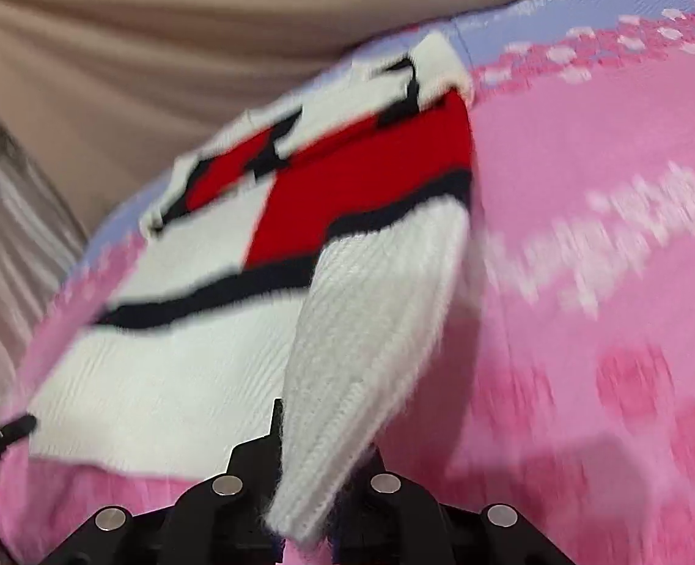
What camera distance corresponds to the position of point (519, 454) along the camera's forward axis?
135mm

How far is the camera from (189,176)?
1.765ft

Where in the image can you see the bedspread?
(639, 274)

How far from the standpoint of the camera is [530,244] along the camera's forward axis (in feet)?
0.663

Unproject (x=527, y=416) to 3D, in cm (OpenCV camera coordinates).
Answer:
(8.0, 5.5, 14.4)

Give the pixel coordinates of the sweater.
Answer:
(364, 336)

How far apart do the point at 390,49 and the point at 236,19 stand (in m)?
0.263

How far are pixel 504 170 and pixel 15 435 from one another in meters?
0.491

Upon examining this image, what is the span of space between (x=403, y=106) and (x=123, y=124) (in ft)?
2.156

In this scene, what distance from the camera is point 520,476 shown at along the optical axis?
0.128 meters

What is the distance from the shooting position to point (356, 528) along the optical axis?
0.218ft

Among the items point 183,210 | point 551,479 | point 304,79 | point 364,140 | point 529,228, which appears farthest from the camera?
point 304,79

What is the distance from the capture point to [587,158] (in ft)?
0.708

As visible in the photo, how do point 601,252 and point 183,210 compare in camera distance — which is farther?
point 183,210

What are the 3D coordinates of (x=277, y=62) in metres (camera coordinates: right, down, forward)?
(-0.120, -0.423, 0.625)

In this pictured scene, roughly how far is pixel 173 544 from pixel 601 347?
6.98 inches

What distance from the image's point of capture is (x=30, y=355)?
60.6cm

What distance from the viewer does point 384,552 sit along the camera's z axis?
62 millimetres

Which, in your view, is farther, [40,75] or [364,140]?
[40,75]
